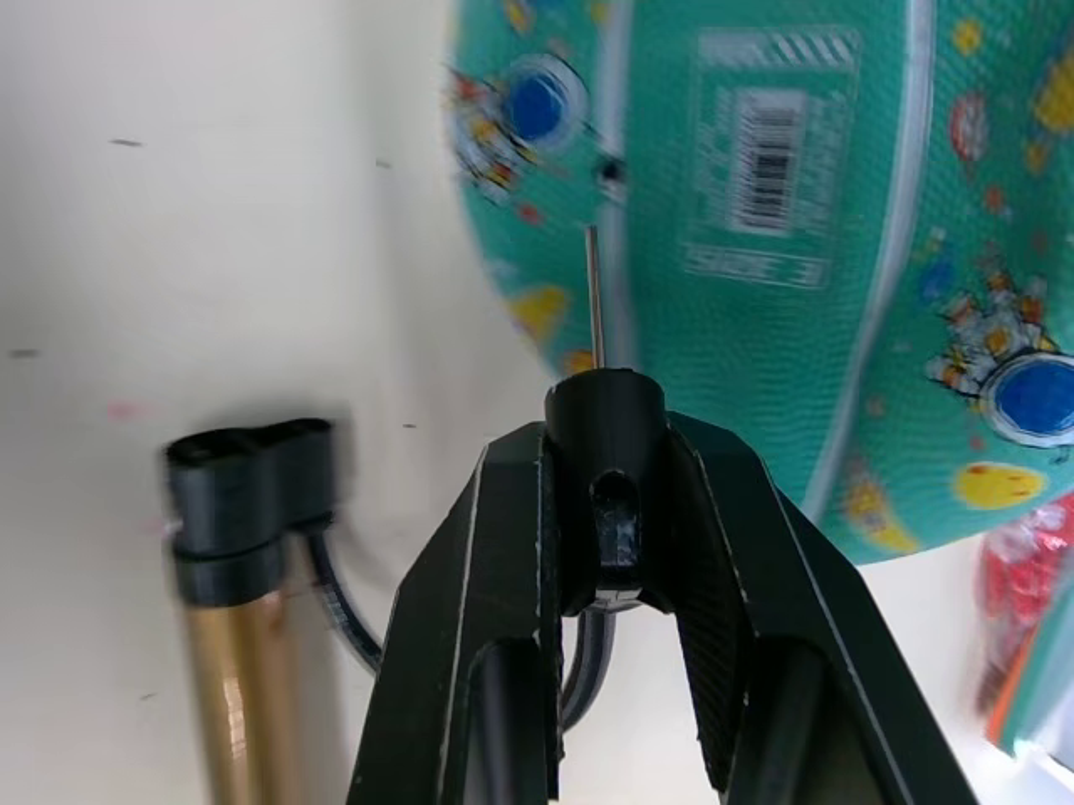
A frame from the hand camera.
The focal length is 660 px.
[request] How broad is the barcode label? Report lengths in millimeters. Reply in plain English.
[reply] Somewhere near 11mm.
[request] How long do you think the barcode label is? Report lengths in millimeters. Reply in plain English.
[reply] Around 26mm, longest side.
